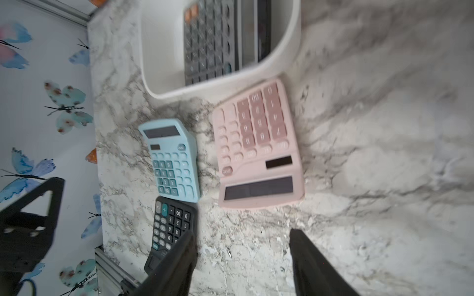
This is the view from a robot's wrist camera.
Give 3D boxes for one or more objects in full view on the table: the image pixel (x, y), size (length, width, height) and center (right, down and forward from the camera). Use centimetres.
pink calculator: [260, 165], [13.9, 11.5, 4.2], [1.9, -0.3, 22.2] cm

